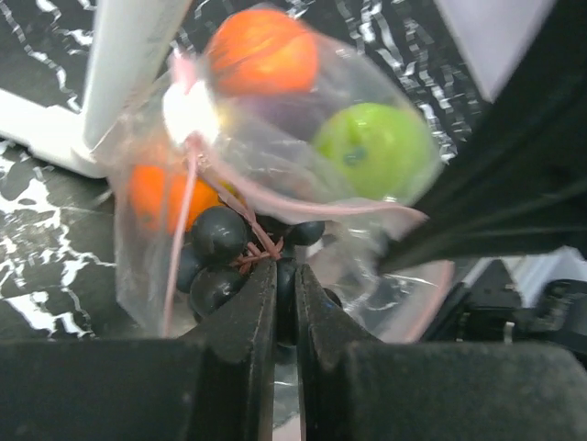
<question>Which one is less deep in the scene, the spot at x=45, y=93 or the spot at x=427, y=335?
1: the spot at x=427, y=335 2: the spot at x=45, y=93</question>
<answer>2</answer>
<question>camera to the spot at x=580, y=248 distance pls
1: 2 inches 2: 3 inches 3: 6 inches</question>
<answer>3</answer>
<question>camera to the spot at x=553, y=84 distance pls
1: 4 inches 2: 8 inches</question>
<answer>1</answer>
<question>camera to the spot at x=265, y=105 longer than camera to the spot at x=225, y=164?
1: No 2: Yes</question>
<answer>2</answer>
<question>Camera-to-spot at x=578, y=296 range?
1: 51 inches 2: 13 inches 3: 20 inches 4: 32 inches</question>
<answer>2</answer>
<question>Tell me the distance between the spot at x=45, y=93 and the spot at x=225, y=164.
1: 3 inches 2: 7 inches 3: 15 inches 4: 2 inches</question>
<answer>2</answer>
